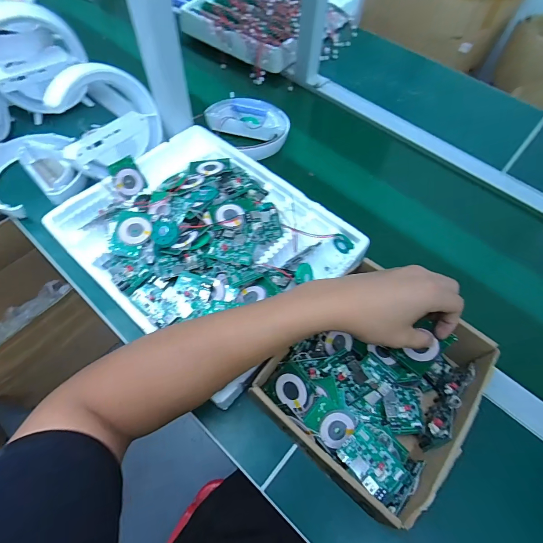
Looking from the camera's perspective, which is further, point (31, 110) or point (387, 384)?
point (31, 110)

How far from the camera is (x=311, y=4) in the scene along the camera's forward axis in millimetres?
599

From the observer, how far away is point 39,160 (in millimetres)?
545

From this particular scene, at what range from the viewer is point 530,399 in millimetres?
407

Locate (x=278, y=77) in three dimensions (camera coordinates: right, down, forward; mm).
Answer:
(14, -406, 702)

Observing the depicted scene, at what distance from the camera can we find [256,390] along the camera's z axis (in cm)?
32.6

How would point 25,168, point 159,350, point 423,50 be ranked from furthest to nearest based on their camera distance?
point 423,50, point 25,168, point 159,350

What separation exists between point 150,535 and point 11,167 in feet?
3.197

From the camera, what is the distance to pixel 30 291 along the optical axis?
3.594 feet

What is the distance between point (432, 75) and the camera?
731 millimetres

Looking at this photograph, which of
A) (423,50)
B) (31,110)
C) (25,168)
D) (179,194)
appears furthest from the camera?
(423,50)

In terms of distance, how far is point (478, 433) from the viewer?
0.414m

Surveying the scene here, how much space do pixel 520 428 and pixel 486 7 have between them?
1.525 meters

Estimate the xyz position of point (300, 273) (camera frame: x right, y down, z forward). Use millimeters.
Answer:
(36, 3, 413)

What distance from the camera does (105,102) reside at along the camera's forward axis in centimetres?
64.1

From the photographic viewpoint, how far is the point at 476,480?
40.0 cm

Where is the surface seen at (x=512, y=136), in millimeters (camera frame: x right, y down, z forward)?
(468, -261, 648)

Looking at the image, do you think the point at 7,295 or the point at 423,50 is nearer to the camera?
the point at 7,295

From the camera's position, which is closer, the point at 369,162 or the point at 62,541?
the point at 62,541

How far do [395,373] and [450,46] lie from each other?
5.282 ft

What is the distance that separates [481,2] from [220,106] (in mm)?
1258

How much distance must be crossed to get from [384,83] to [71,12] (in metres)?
0.839

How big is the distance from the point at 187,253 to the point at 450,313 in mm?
303
